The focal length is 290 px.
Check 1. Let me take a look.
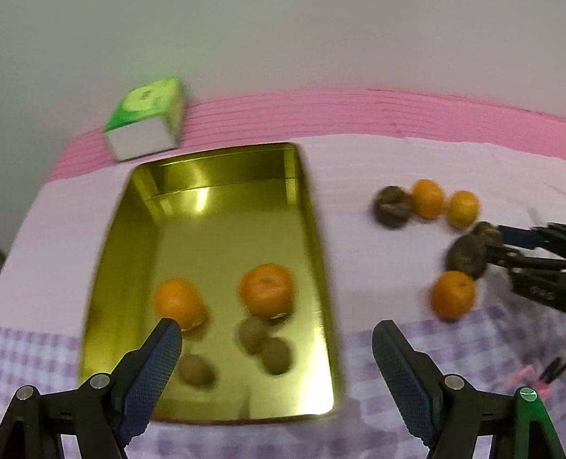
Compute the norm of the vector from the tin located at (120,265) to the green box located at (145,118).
distance from the tin located at (120,265) to the green box located at (145,118) is roughly 19.8 cm
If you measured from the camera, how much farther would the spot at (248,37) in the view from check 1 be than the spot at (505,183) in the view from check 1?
The spot at (248,37) in the view from check 1 is more remote from the camera than the spot at (505,183) in the view from check 1 by 6.3 cm.
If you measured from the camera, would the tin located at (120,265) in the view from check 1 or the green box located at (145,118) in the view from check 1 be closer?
The tin located at (120,265) in the view from check 1 and the green box located at (145,118) in the view from check 1 differ in depth, and the closer of them is the tin.
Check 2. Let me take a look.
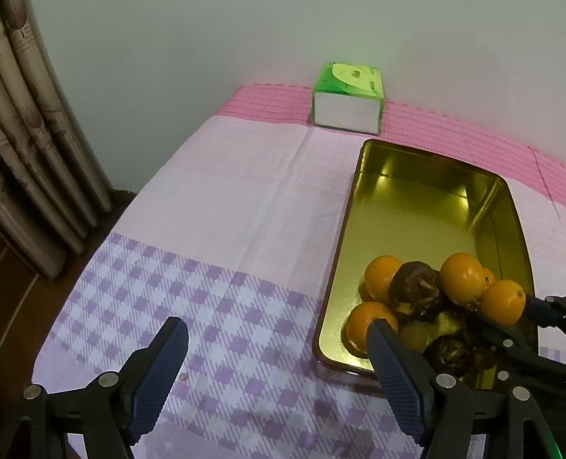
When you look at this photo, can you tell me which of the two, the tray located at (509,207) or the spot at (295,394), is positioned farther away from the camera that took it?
Measured from the camera, the farther of the tray located at (509,207) and the spot at (295,394) is the tray located at (509,207).
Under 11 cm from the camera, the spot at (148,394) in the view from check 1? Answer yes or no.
yes
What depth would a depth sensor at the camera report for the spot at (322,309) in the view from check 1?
From the look of it, the spot at (322,309) in the view from check 1 is 21.5 cm from the camera.
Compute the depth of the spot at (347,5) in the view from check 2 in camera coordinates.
The distance from the camera to the spot at (347,5) in the view from check 2 is 34.0 cm.
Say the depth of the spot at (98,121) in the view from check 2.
In camera coordinates, the spot at (98,121) in the view from check 2 has a depth of 71.4 cm.
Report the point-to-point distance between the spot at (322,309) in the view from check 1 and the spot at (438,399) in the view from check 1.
The distance separating the spot at (322,309) in the view from check 1 and the spot at (438,399) in the view from check 1 is roughly 15.5 cm.
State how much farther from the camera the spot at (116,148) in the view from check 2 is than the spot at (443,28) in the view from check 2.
How much farther the spot at (116,148) in the view from check 2 is than the spot at (443,28) in the view from check 2 from the camera: 47.5 cm.
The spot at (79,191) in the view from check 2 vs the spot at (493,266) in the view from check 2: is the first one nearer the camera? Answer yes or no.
no
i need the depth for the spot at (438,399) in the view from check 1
The picture puts the spot at (438,399) in the view from check 1 at a depth of 6.1 cm.
